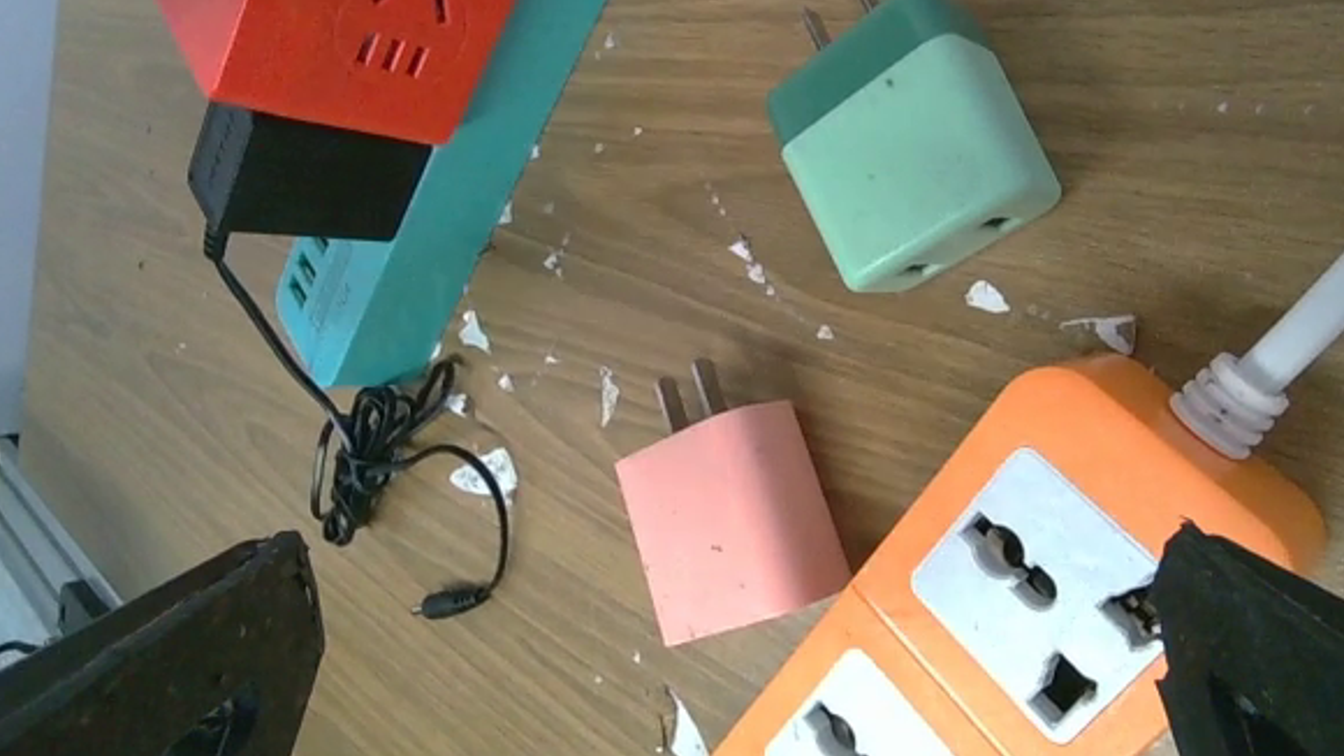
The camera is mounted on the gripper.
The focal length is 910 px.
- Using clock directions with 12 straight ahead, is the green adapter near (x=916, y=158) nearer 3 o'clock or 9 o'clock for someone behind the camera facing the same way?
- 3 o'clock
- Suppose a robot must pull the teal power strip near (x=364, y=307), not push it, so it lines up with the image centre. Which side of the teal power strip near (x=364, y=307) should the gripper hold, left or right?
- right
- A gripper starting at the camera moves straight at a fixed speed. Which of the teal power strip near (x=364, y=307) or the orange power strip near (x=972, y=689) takes more time to reach?
- the teal power strip
- If they were matching objects, which would take up fewer pixels in this wrist-camera shot, the teal power strip near (x=364, y=307) or the orange power strip near (x=972, y=689)?
- the teal power strip
- Ignoring the half of the frame that the black plug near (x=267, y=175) is in, which half remains to look at, left or right?
- right
- If a crop box centered on the pink plug adapter near (x=724, y=504) were slid until it was centered on the black plug, would it slide right or left?
- left
